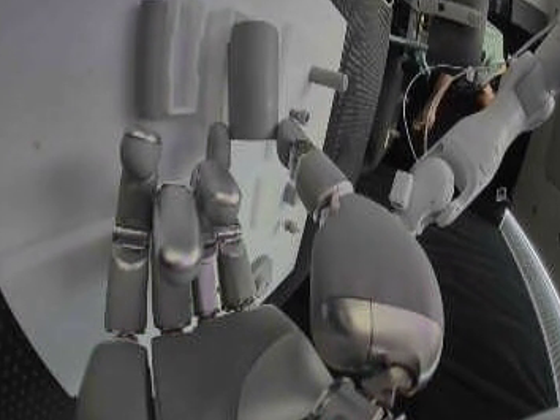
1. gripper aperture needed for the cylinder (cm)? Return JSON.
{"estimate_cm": 3.2}
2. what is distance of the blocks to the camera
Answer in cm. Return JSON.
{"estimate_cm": 10.5}
